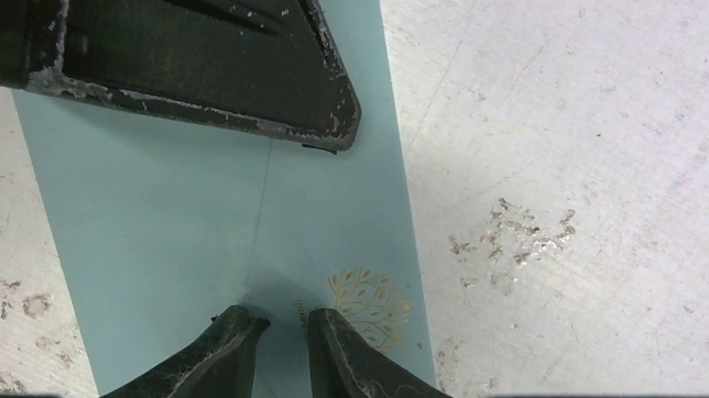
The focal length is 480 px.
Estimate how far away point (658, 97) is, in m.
0.14
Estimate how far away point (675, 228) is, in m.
0.14
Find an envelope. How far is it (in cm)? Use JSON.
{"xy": [207, 217], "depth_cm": 14.9}
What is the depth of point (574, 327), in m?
0.15
